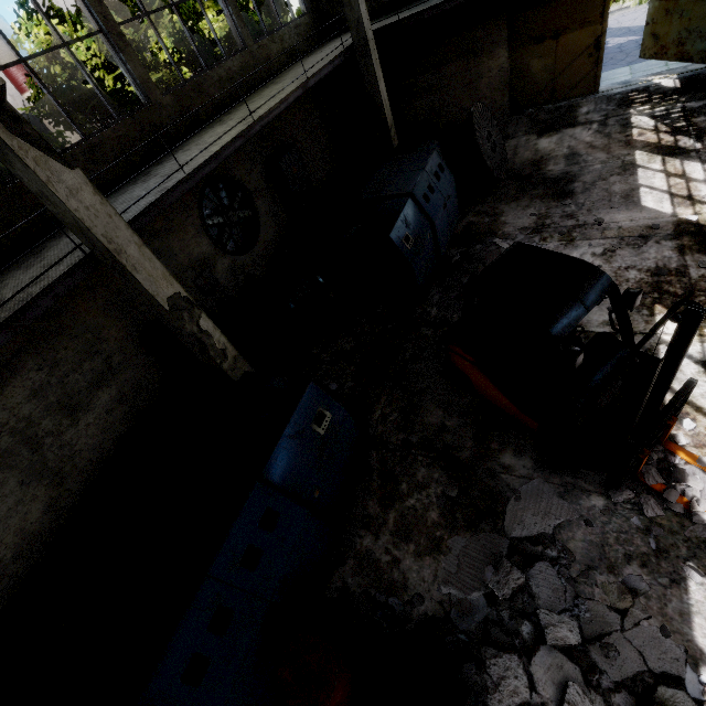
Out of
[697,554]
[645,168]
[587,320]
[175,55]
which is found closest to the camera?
[697,554]

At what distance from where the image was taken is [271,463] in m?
4.47

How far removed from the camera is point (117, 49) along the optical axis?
7.32 metres

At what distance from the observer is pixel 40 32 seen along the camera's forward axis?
11.8m

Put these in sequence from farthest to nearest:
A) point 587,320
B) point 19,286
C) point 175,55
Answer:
point 175,55
point 587,320
point 19,286

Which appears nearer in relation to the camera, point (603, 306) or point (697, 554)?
point (697, 554)

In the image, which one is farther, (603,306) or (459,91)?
(459,91)

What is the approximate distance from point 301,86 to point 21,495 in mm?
10526

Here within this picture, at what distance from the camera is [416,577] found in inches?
181

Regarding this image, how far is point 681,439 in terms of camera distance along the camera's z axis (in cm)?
457

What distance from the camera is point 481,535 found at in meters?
4.66

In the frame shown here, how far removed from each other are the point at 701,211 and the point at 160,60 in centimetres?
1803

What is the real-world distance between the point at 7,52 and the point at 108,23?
3359 inches

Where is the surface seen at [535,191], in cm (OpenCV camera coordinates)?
(486, -430, 940)

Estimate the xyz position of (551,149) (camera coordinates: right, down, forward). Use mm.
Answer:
(5916, -6081, 10547)

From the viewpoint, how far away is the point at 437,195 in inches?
332

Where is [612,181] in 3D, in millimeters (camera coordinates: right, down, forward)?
(6307, -4165, 8570)

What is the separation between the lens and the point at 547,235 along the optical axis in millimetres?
8094

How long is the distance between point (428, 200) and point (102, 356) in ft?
26.1

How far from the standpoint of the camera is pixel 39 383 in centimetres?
660

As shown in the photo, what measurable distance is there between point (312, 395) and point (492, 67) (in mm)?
13768

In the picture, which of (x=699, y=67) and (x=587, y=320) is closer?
(x=587, y=320)

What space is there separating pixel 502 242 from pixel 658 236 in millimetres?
2841
